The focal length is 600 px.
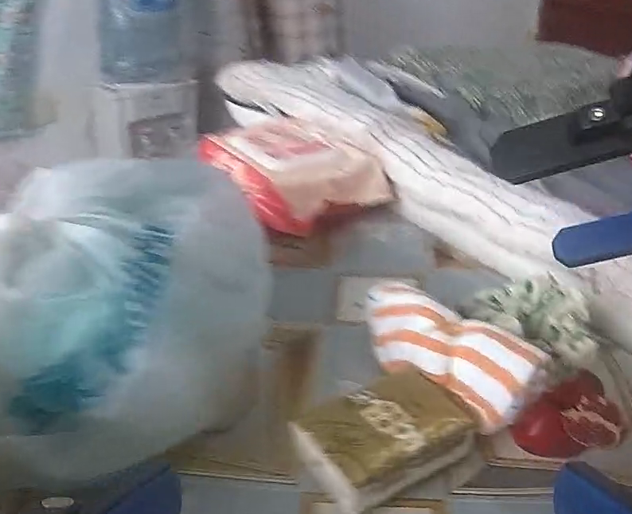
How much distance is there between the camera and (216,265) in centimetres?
32.6

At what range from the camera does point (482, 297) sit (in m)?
0.366

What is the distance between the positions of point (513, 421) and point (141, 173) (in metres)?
0.262

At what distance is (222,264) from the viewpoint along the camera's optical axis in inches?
13.07

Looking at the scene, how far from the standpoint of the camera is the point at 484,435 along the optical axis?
302 millimetres

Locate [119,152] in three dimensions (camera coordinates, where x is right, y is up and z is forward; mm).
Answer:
(-592, 323, 1721)

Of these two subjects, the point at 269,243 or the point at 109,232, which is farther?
the point at 269,243

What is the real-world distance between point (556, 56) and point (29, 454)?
0.949 meters

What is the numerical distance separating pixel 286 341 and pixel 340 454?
0.132 metres

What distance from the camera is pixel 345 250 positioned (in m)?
0.486

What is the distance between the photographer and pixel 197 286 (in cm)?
30.6

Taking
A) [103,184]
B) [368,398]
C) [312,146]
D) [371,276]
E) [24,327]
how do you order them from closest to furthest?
[24,327]
[368,398]
[103,184]
[371,276]
[312,146]

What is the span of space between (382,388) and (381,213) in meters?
0.266

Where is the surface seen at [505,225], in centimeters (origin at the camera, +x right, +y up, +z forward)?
(14.5, 2.6, 44.2)

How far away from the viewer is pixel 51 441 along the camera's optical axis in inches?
9.74

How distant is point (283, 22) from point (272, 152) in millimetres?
1533

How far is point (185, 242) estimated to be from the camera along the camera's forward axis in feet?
1.054

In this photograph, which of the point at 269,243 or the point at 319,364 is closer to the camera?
the point at 319,364

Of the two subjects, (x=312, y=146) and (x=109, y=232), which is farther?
(x=312, y=146)

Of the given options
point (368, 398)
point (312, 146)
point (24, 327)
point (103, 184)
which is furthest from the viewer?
point (312, 146)

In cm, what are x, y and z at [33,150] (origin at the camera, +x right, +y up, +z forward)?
(-91.1, 36.2, 175.2)

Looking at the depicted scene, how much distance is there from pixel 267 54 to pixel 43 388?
1.899 m

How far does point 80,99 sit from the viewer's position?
1.782 meters
